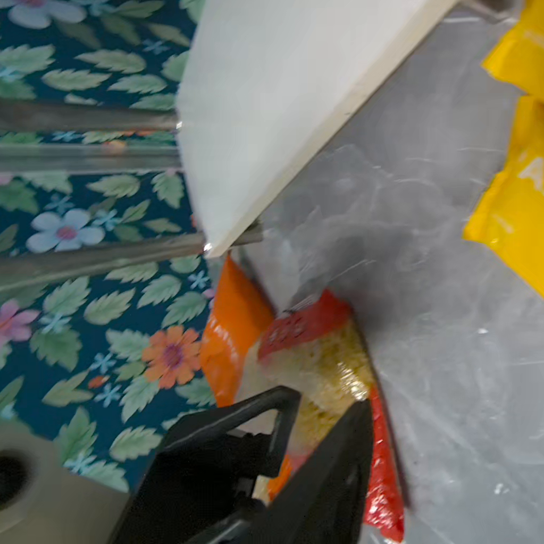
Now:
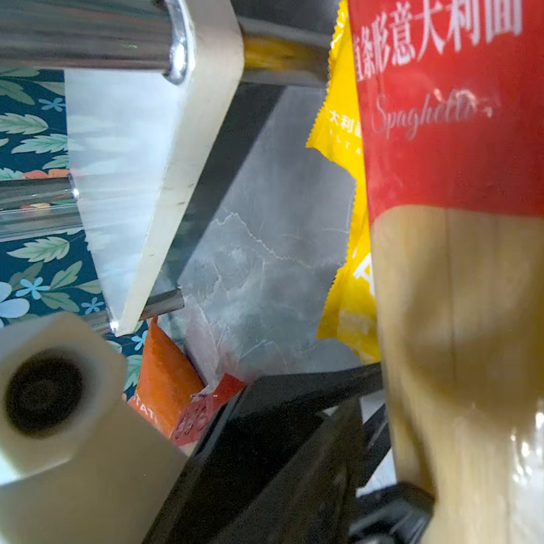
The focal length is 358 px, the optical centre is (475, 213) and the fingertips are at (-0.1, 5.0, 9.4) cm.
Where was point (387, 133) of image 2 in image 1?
out of view
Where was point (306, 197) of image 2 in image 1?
[441, 123]
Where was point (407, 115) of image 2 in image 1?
out of view
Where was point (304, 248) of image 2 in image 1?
[432, 169]
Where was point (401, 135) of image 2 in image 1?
out of view
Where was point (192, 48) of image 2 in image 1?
out of view
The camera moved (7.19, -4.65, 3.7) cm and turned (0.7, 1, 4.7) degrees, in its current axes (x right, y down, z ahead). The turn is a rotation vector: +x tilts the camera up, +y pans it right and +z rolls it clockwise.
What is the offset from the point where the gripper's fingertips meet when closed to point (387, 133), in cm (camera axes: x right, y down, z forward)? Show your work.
Same point in image 1: out of view, so can't triangulate
Estimated depth ≈ 8.4 cm
Right of the camera = (x − centre x) × depth / focal length = (387 − 475) × 8.4 / 358 = -2.1 cm
Down from the camera = (y − centre y) × depth / focal length = (133 − 213) × 8.4 / 358 = -1.9 cm
Offset = (right, down, depth) − fingertips = (-2.1, -1.9, 8.4) − (-0.1, 5.0, 9.4) = (-2.0, -6.9, -1.0) cm
Between the fingers? no
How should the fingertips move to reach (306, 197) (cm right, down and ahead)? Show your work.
Same point in image 1: (441, 123)
Lens distortion: small
Corrected for the turn = (441, 123) rotated by (-0.7, -1, -4.7) degrees = (428, 131)
Disparity in x = 428 − 306 = 122 px
Pixels from centre = 428 − 475 = -47 px
Depth = (focal length × move right − pixels from centre × move ahead) / disparity = (358 × 7.19 − (-47) × 3.7) / 122 = (2574.02 − (-173.9)) / 122 = 2747.92 / 122 = 22.5 cm
Right of the camera = (x − centre x) × depth / focal length = (306 − 475) × 22.5 / 358 = -10.6 cm
Down from the camera = (y − centre y) × depth / focal length = (197 − 213) × 22.5 / 358 = -1.0 cm
Offset = (right, down, depth) − fingertips = (-10.6, -1.0, 22.5) − (-0.1, 5.0, 9.4) = (-10.5, -6.0, 13.1) cm
Between the fingers? no
